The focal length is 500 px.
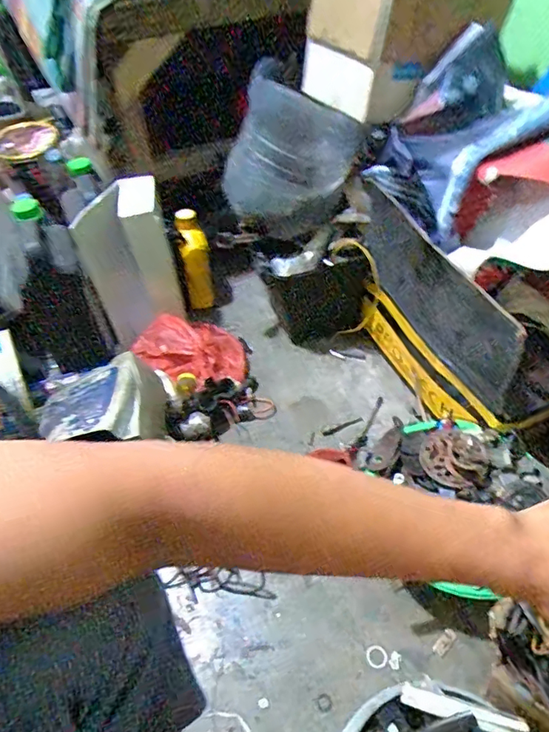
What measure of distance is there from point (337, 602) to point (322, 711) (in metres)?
0.14

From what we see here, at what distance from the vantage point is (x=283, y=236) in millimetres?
1034

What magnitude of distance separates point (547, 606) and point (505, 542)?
0.05m

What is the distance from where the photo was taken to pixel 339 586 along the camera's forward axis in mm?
744

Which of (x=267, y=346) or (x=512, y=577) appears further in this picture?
(x=267, y=346)

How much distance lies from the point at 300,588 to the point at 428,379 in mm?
441

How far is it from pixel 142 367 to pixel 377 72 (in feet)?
2.16

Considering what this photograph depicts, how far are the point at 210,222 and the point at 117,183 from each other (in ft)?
0.65

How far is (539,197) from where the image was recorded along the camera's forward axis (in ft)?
2.16

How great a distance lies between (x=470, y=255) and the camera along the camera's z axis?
71.8 centimetres

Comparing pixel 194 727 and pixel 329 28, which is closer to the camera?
pixel 194 727

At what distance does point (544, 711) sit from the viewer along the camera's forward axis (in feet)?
1.66

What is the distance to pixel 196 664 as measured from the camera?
2.256ft

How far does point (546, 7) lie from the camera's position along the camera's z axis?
2.689 feet

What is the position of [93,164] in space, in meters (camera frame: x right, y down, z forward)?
(-0.378, -0.422, 1.039)

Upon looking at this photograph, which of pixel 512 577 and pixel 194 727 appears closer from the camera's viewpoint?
pixel 512 577

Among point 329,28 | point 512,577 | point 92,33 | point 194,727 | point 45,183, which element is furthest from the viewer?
point 45,183

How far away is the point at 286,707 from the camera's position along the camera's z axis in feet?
2.13

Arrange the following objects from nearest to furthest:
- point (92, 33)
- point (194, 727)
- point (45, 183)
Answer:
1. point (194, 727)
2. point (92, 33)
3. point (45, 183)

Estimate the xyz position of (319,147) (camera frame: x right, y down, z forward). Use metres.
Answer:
(0.083, -0.404, 0.919)

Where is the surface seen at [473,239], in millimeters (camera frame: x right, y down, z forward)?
(289, -183, 720)

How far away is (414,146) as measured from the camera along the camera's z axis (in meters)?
0.78

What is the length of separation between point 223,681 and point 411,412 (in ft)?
1.78
